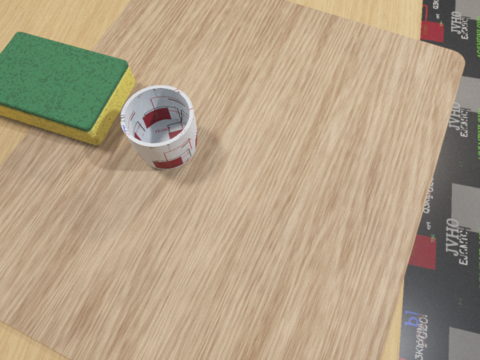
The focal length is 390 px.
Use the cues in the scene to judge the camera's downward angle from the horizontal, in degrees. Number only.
65
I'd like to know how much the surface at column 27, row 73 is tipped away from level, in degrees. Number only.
0
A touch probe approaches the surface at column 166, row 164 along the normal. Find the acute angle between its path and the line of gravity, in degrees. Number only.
84
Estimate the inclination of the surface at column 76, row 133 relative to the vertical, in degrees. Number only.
0
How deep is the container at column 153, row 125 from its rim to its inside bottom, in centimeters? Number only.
4.0
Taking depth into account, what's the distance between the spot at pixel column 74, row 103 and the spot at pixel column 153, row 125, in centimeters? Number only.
6.5
